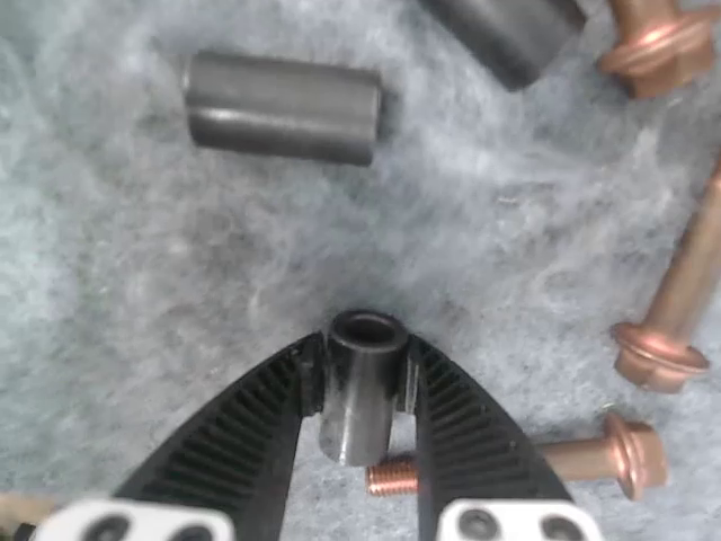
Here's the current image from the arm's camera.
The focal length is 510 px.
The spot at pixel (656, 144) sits 11 cm from the camera.
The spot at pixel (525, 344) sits 13 cm from the camera.
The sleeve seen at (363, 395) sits 12 cm from the camera.
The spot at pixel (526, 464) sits 9 cm from the camera.
